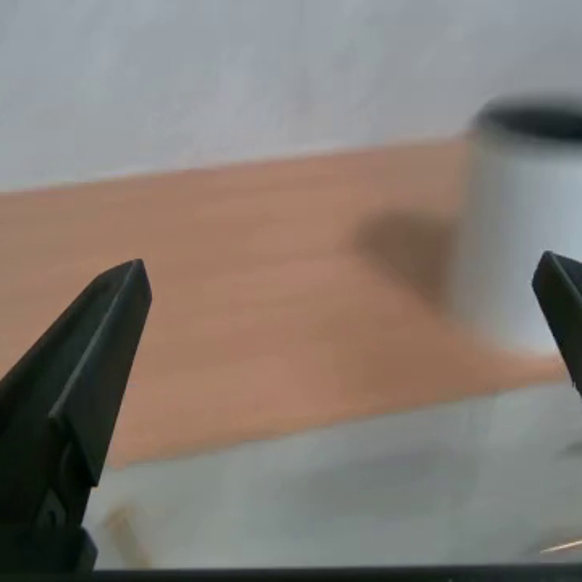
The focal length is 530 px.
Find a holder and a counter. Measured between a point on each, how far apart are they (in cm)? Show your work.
Holder: at (542, 227), depth ≈ 43.9 cm
Counter: at (194, 307), depth ≈ 58.2 cm
Gap in the image plane ≈ 32.7 cm
Depth gap = 58.2 − 43.9 = 14.3 cm
Total distance = √(gap in the image plane² + depth gap²) = √(32.7² + 14.3²) = 35.7 cm
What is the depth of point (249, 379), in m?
0.492
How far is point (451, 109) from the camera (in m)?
0.967
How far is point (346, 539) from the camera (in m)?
0.635
